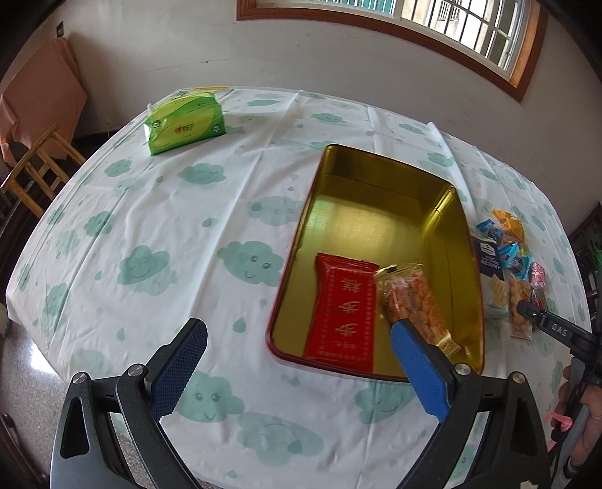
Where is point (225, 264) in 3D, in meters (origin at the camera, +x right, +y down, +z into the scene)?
(-0.070, 0.008, 0.213)

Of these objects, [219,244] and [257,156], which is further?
[257,156]

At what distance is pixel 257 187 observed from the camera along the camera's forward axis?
27.0 cm

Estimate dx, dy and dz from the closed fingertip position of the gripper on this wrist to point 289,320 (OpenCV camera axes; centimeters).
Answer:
(-0.8, 2.0, 6.0)

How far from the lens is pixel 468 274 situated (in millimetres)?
186

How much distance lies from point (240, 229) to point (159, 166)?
186 mm

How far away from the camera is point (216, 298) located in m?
0.195

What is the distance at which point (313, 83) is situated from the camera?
0.933 m

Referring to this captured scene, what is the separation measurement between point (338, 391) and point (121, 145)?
0.536 metres

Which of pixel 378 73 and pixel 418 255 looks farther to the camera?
pixel 378 73

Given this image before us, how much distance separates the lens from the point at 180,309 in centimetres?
18.6

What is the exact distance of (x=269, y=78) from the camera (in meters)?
0.943

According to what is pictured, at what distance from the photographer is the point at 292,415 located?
0.488 ft

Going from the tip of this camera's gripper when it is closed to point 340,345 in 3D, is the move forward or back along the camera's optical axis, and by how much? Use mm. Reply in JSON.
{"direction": "forward", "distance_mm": 37}

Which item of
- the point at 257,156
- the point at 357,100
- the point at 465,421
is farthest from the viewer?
the point at 357,100

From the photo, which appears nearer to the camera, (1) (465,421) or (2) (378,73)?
(1) (465,421)

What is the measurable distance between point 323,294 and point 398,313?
68 mm

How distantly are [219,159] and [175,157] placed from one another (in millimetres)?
77

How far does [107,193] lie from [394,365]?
0.431 m

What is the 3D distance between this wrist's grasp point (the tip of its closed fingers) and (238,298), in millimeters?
85

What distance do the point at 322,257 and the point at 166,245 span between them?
164mm

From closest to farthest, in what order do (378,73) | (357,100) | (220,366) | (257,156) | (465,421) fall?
1. (465,421)
2. (220,366)
3. (257,156)
4. (378,73)
5. (357,100)

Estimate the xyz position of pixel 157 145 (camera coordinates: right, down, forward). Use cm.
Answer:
(-22.5, -17.4, 28.7)

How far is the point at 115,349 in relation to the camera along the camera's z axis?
0.154 m

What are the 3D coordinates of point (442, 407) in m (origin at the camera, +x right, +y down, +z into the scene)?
(0.047, 0.050, 0.053)

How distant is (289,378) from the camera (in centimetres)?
16.5

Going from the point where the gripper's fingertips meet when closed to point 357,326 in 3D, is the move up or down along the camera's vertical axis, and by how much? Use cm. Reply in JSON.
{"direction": "down", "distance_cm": 2.2}
